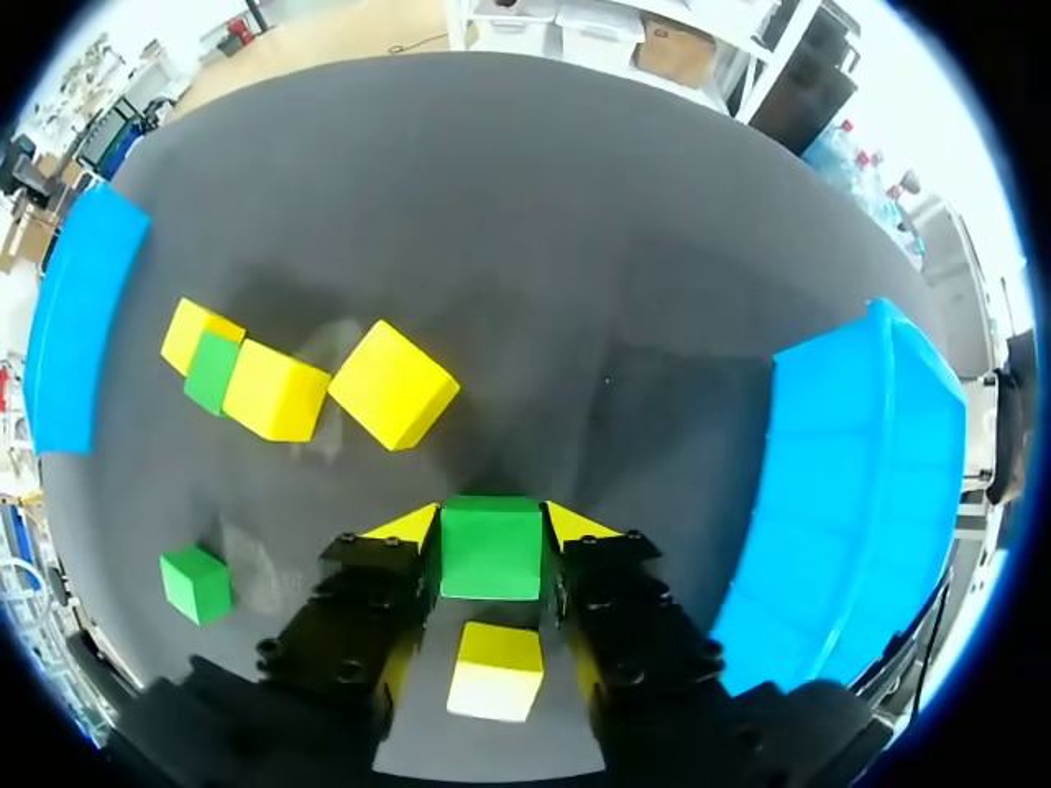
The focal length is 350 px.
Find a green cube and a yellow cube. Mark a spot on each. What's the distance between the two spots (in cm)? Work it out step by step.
Green cube: at (490, 534), depth ~ 10.3 cm
Yellow cube: at (388, 384), depth ~ 9.8 cm
Gap across the image ~ 5.6 cm
Depth gap = 10.3 - 9.8 = 0.5 cm
Straight-line distance = sqrt(gap across the image**2 + depth gap**2) = sqrt(5.6**2 + 0.5**2) = 5.6 cm
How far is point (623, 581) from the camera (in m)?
0.07
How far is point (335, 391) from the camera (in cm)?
9.8
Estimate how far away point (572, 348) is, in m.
0.13
